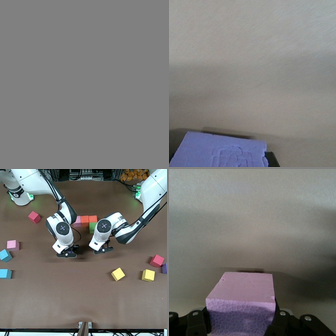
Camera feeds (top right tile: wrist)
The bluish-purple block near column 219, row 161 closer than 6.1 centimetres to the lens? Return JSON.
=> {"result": false}
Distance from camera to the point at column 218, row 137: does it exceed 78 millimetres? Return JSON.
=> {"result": true}
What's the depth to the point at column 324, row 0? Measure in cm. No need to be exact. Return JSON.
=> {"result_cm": 18}
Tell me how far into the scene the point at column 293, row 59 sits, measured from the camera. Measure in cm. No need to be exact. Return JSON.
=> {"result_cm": 18}
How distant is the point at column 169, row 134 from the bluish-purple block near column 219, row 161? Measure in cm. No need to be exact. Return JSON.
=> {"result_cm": 7}
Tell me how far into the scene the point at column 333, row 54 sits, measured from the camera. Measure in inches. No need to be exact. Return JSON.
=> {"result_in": 7}
